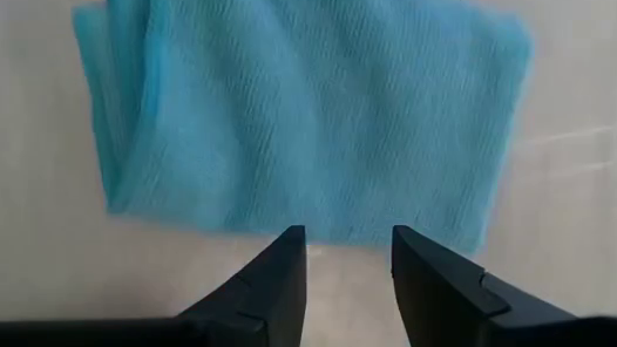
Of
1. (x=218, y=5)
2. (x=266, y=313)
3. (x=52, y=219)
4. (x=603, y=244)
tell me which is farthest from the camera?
(x=603, y=244)

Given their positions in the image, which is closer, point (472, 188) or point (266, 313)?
point (266, 313)

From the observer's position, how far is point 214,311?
0.199 feet

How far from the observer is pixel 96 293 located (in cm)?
17.3

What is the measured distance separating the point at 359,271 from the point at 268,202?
0.209 feet

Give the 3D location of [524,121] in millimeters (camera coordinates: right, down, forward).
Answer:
(101, -24, 176)

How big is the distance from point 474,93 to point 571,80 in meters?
0.070

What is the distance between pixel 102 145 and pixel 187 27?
0.061 m

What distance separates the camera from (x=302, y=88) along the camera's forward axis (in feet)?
0.452

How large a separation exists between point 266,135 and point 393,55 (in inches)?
2.15

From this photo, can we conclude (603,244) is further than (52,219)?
Yes

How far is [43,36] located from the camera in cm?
15.6

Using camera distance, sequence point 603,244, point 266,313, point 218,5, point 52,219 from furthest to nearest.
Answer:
point 603,244
point 52,219
point 218,5
point 266,313

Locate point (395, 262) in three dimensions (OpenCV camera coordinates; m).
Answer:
(0.023, 0.023, 0.100)

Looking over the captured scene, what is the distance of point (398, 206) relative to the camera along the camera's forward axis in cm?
14.7

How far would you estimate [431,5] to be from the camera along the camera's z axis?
14.3 cm

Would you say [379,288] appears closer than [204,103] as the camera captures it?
No

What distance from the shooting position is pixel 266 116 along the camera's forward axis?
136 millimetres

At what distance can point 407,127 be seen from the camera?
143mm

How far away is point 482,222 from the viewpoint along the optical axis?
0.148 m

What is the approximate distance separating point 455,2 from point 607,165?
0.113 m

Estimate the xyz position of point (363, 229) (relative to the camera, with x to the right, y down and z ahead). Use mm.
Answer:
(21, 22, 148)

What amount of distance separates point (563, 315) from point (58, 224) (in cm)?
18.4
